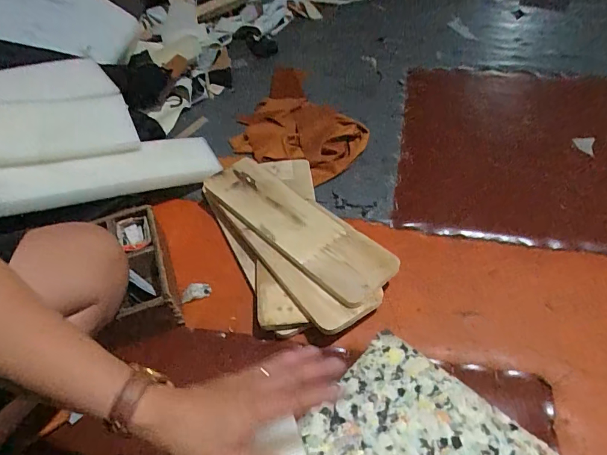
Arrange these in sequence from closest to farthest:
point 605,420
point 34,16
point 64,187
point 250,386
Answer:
point 250,386, point 605,420, point 64,187, point 34,16

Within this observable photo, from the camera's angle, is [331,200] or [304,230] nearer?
[304,230]

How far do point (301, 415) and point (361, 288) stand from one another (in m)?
0.205

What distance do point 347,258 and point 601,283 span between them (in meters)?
0.415

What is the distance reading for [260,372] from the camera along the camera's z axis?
0.413 meters

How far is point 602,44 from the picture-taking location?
1.154m

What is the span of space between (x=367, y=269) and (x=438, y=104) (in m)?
0.789

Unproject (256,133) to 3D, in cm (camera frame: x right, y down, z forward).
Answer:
(-11.4, -22.5, 97.2)

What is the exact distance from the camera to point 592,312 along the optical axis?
63.3 cm

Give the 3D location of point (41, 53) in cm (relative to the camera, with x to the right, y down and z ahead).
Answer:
(-59.3, -39.5, 90.8)

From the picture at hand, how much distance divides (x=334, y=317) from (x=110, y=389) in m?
0.339

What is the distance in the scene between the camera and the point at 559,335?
60.5cm

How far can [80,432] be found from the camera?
54.9 cm

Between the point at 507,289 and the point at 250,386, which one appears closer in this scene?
the point at 250,386

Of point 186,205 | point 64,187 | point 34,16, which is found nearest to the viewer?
point 64,187

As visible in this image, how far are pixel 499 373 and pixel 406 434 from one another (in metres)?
0.184

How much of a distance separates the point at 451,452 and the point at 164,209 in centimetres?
66.5

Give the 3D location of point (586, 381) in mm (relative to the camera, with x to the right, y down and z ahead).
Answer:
(387, 211, 562)

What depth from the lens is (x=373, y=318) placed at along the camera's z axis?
64.7 centimetres

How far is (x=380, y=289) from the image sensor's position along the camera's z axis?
62.6 centimetres

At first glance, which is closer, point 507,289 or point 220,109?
point 507,289

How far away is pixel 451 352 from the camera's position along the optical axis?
0.602 metres

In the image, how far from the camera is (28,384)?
0.333 meters
